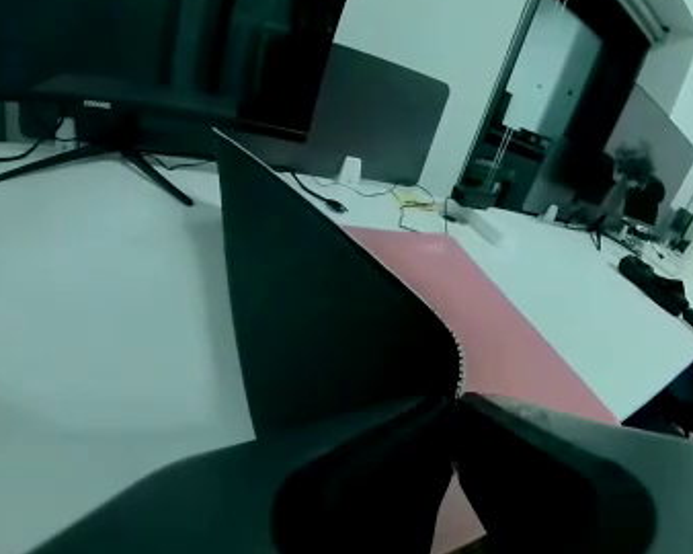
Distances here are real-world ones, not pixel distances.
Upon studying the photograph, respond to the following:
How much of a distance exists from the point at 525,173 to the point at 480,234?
78.2 cm

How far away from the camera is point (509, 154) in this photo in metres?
1.057

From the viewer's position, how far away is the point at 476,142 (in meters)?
0.908

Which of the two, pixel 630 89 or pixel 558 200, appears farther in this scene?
pixel 558 200

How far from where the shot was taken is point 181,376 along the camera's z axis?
0.783ft

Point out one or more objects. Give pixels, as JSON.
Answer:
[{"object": "dark underside", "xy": [316, 306]}]

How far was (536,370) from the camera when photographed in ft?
0.948

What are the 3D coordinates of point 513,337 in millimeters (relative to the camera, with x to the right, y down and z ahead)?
(194, 77, 330)

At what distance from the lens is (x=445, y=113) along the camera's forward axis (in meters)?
0.823

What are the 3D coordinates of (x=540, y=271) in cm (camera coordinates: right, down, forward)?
(36.3, -0.5, 51.1)

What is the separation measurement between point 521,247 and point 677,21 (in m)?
1.491

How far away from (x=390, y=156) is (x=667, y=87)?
1.480m

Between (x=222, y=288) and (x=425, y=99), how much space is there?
528 mm

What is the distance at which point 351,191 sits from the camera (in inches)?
24.32

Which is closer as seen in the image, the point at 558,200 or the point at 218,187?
the point at 218,187

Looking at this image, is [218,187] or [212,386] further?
[218,187]

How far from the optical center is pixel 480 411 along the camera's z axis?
0.087 meters

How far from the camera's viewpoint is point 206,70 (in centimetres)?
38.3
